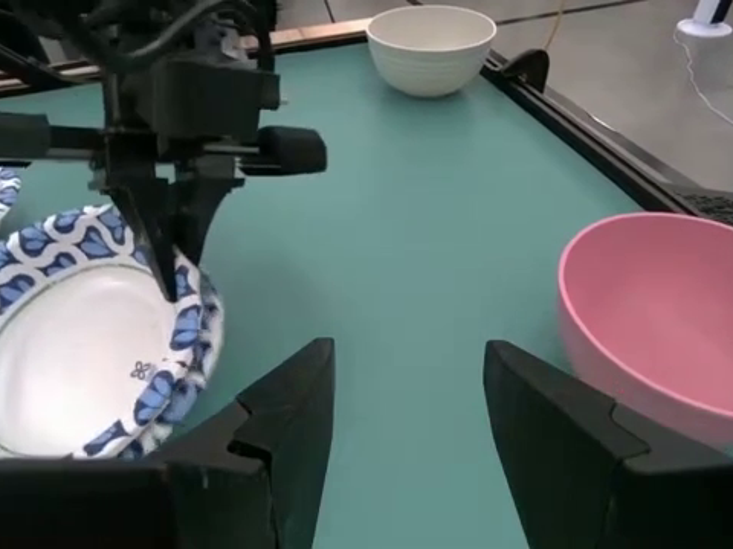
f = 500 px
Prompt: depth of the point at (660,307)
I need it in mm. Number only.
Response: 335

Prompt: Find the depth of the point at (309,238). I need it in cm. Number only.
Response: 41.8

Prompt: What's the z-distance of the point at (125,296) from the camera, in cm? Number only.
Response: 33.6

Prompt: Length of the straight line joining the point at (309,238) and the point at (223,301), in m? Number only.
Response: 0.091

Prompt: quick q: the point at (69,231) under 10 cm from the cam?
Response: no

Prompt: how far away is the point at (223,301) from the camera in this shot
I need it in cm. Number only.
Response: 36.7

